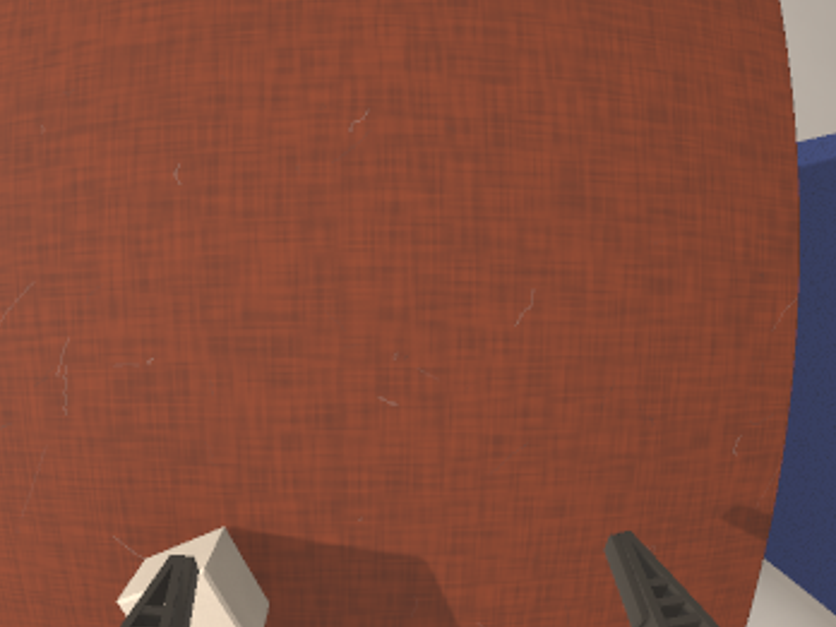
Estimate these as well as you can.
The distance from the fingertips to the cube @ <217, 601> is 6.8 cm.
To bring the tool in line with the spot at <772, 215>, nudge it right.
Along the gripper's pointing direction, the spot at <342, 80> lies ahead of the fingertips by 10.5 cm.
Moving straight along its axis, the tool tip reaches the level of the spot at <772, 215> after 8.8 cm.
